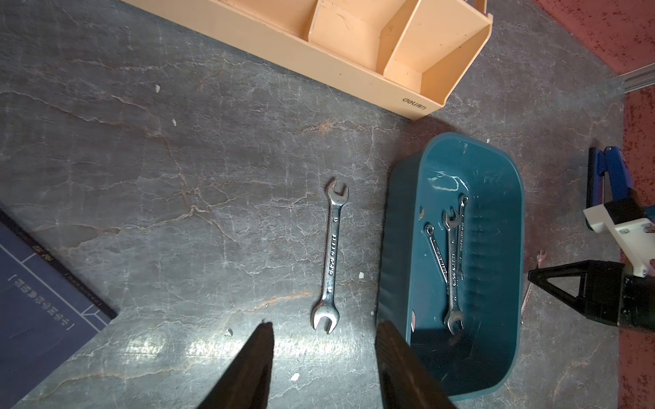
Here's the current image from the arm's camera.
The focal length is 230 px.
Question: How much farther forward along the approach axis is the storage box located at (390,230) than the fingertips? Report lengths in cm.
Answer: Roughly 15.1 centimeters

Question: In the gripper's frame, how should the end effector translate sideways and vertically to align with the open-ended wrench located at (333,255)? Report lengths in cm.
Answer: 0.9 centimeters right, then 7.0 centimeters down

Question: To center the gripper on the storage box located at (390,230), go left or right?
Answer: Right

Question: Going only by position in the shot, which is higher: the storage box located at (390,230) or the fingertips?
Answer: The storage box located at (390,230)

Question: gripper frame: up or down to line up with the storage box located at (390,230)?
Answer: Down

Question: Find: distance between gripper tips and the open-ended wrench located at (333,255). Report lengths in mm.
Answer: Roughly 151 millimeters

